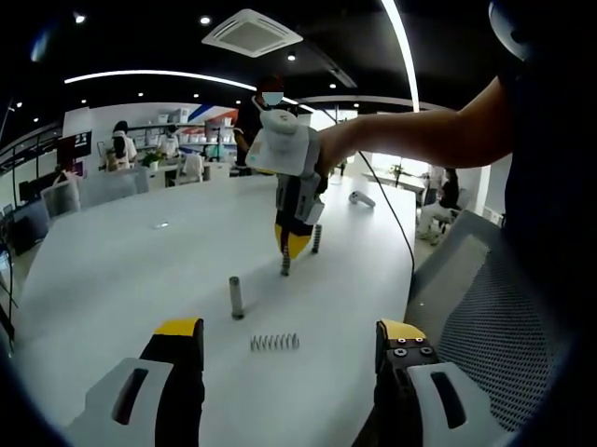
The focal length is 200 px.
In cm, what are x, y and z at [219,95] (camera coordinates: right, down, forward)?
(-218.7, -397.9, 450.7)

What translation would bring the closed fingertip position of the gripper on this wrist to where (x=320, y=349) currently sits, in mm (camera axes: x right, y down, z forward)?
(25, 73, 73)

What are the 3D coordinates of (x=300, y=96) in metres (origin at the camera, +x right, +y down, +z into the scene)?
(0.199, -4.016, 4.915)

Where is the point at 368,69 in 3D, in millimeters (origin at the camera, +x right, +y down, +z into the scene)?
(1583, -3421, 2908)

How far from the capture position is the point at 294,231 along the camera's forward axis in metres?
0.281

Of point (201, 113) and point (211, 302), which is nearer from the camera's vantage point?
point (211, 302)

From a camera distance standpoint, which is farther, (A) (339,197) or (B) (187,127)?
(B) (187,127)

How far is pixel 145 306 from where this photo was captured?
0.203 m

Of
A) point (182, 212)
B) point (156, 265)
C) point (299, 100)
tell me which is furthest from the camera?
point (299, 100)

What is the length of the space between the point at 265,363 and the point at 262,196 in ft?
2.410

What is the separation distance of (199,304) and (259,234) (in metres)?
0.257

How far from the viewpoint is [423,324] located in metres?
0.207

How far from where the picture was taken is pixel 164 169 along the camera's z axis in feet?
8.274

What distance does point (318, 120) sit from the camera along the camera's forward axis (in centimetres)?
530.6

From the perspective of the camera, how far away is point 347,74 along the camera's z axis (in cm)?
337.1

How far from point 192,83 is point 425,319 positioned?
19.809 feet

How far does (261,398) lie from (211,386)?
0.160 feet

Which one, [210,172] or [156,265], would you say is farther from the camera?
[210,172]

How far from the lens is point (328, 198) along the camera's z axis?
2.947 feet

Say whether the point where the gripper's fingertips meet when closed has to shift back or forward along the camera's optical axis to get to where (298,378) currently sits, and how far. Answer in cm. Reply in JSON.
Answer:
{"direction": "forward", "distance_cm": 3.7}

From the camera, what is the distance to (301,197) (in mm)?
264

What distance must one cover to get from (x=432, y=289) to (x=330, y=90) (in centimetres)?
586.7

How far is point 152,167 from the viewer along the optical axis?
2.600 m

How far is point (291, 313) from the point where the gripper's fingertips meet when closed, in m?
0.135

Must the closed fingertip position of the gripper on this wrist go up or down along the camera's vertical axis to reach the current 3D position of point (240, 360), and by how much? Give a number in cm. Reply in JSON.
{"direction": "down", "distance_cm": 7.5}

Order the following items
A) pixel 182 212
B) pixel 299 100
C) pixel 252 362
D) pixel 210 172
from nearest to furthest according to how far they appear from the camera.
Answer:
pixel 252 362, pixel 182 212, pixel 210 172, pixel 299 100

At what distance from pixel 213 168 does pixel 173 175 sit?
0.664 meters
